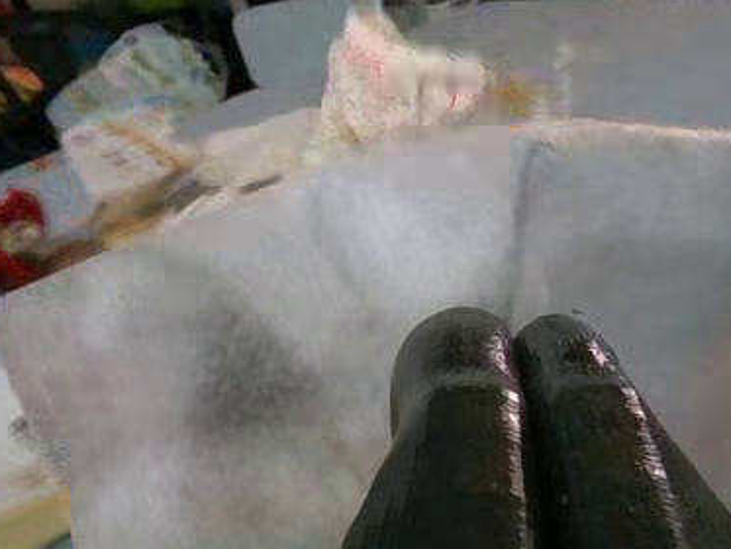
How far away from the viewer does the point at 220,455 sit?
10.7 cm

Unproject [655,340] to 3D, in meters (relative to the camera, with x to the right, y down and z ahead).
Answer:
(0.044, 0.010, 0.116)

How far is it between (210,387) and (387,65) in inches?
9.43

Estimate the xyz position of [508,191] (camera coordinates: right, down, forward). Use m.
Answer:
(0.022, -0.013, 0.120)

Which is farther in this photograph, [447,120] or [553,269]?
[447,120]

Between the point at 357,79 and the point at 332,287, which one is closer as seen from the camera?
the point at 332,287

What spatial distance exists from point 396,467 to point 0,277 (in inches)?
14.87

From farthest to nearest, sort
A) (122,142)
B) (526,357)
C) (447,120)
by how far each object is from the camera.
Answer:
(122,142)
(447,120)
(526,357)

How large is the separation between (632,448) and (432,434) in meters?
0.017

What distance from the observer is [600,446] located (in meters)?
0.066

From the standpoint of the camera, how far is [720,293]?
4.42 inches

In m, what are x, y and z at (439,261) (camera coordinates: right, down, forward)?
(0.011, -0.002, 0.118)

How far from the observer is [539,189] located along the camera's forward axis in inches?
4.70

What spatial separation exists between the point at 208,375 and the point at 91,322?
17 millimetres

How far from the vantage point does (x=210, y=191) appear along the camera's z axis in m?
0.439

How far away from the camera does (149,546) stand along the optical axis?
0.338ft

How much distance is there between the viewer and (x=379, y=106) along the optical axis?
33.5cm

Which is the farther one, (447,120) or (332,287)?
(447,120)

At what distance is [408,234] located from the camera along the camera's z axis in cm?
11.9

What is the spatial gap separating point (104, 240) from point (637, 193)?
336 millimetres

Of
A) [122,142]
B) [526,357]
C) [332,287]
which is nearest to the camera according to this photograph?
[526,357]

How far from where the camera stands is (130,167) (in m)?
0.431
